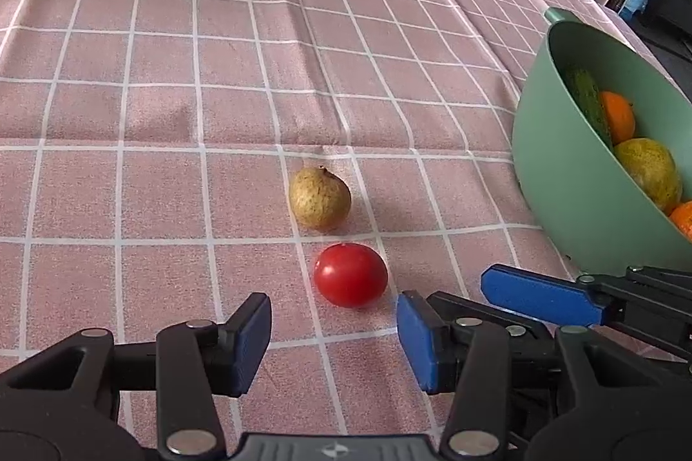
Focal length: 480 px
Question: If the brownish pear and the cucumber are sorted by x with reverse=True, which ends up last, the cucumber or the brownish pear?
Answer: the brownish pear

Question: If a gripper meant to grasp the rightmost of the tomato @ (350,273) or the cucumber in the image slipped onto the other one, which did it end up grasping?
Answer: the tomato

Question: In a depth map coloured red for near and blue for far, would the cucumber be bluer than the tomato @ (350,273)?
Answer: yes

Question: If the two were slid sideways, each keeping its distance from the camera, until they overlapped in the picture, which of the cucumber or the tomato @ (350,273) would be on top?
Answer: the tomato

Question: If the photo were a map with north at the top, would the tomato @ (350,273) be south of the cucumber?
Answer: yes

